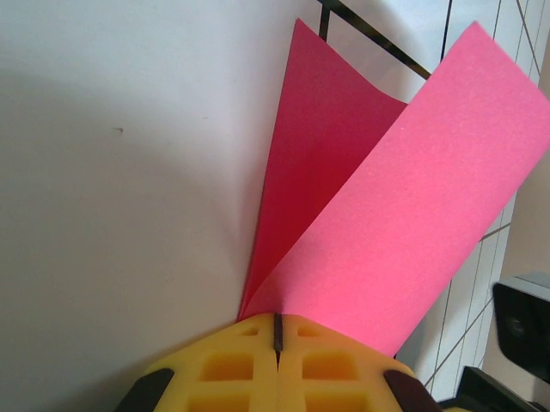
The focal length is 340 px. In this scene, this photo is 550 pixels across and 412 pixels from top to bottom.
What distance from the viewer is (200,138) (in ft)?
0.23

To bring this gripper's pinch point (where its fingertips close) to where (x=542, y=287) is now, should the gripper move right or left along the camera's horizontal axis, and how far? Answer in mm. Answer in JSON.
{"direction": "right", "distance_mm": 119}

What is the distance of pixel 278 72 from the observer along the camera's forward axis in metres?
0.08

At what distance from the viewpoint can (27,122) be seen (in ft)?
0.16

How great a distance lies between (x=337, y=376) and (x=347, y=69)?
8.4 centimetres

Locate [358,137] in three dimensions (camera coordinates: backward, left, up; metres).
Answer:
(-0.112, -0.028, 0.023)

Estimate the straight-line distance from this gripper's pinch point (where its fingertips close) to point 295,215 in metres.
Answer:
0.03

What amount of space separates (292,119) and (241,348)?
5.7 centimetres

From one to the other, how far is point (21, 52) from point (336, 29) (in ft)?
0.26

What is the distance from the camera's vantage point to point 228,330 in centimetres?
8.1

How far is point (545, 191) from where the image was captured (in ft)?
1.61

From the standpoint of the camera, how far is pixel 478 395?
0.592 feet

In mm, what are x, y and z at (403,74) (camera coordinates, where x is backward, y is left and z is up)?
(-136, -52, 54)

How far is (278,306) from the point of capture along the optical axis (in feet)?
0.31

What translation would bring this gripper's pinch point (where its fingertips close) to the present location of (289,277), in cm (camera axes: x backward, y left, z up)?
(-0.3, -0.3, 1.4)

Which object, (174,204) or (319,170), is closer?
(174,204)

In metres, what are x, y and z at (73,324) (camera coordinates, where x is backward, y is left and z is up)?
(-0.057, 0.034, -0.020)

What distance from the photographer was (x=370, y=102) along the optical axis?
0.378 feet

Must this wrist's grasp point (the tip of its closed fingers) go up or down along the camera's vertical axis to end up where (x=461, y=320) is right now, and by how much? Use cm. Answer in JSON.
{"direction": "down", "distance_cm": 7.1}

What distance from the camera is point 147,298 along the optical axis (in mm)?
67

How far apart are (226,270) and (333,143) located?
0.05 metres

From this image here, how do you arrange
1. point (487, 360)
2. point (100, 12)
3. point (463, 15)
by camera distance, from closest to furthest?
point (100, 12)
point (463, 15)
point (487, 360)

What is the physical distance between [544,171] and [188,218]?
0.59 metres

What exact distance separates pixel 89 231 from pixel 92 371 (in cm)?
2.6

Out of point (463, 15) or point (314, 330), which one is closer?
point (314, 330)

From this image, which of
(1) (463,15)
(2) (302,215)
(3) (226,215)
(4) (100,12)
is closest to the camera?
(4) (100,12)

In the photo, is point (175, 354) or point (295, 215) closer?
point (175, 354)
